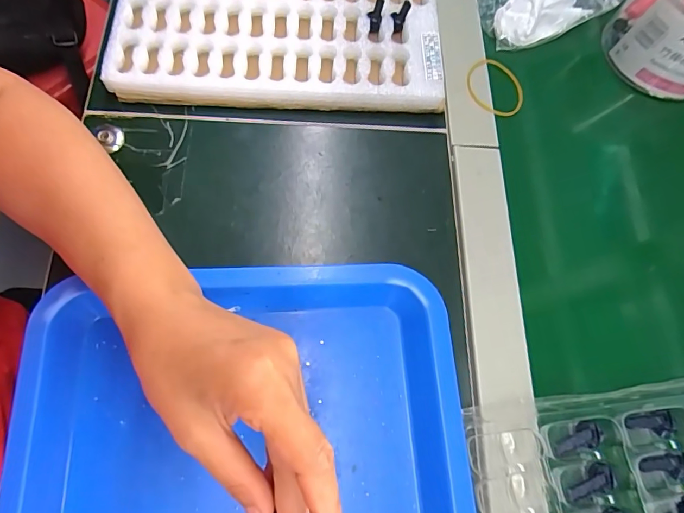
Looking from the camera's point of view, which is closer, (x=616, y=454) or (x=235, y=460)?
(x=235, y=460)

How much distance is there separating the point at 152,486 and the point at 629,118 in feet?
1.78

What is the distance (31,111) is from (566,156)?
78.7 centimetres

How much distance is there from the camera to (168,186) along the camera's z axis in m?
0.33

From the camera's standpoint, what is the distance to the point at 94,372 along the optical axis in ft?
0.91

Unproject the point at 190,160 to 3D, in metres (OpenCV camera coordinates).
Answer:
(-0.122, -0.077, 0.335)

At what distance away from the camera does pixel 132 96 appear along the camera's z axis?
332mm

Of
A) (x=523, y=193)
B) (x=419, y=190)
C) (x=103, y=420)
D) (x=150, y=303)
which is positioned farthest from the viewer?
(x=523, y=193)

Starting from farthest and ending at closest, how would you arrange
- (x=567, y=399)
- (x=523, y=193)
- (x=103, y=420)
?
(x=523, y=193), (x=567, y=399), (x=103, y=420)

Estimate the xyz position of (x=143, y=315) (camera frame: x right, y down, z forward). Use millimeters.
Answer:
(-100, 29, 212)

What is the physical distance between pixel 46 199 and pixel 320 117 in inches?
8.33

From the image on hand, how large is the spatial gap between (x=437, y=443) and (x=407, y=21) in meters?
0.33

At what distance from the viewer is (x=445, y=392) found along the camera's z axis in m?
0.29

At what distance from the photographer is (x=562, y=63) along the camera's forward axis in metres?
0.49

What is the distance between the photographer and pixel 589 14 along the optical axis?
1.335 feet

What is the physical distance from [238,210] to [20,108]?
156mm

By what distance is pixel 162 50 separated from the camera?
0.34m

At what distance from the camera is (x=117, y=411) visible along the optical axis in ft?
0.90

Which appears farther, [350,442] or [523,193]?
[523,193]

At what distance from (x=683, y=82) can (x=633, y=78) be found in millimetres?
36

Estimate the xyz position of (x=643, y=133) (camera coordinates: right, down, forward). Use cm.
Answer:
(31.1, -13.0, 48.2)

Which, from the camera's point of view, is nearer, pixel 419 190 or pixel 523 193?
pixel 419 190

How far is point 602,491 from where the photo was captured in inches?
11.25
